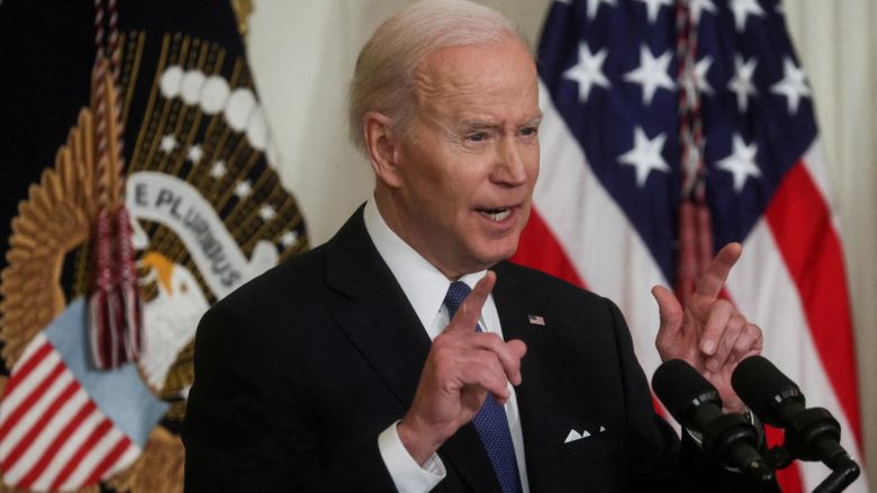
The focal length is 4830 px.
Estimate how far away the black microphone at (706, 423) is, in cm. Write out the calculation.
Edges: (656, 371), (773, 478)
True span across the view ≈ 18.1 cm
Span in the image = √((773 - 656)² + (478 - 371)²) = 159 px
Depth = focal length · true span / span in the image = 4830 · 18.1 / 159 = 549.8 cm
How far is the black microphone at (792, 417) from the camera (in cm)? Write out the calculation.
Edges: (732, 375), (856, 480)
True span across the view ≈ 18.5 cm
Span in the image = √((856 - 732)² + (480 - 375)²) = 162 px
Depth = focal length · true span / span in the image = 4830 · 18.5 / 162 = 551.6 cm
